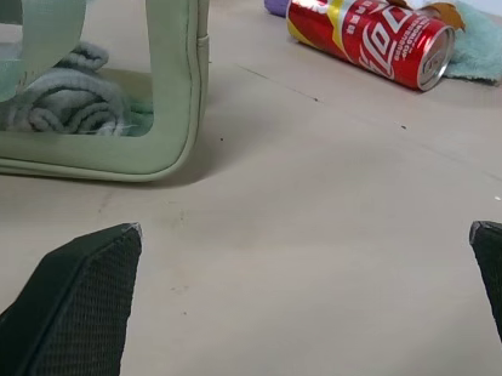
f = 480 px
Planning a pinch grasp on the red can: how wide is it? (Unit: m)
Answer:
Approximately 0.052 metres.
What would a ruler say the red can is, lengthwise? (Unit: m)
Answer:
Approximately 0.143 metres.
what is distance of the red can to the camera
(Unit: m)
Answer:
Approximately 0.362 metres.
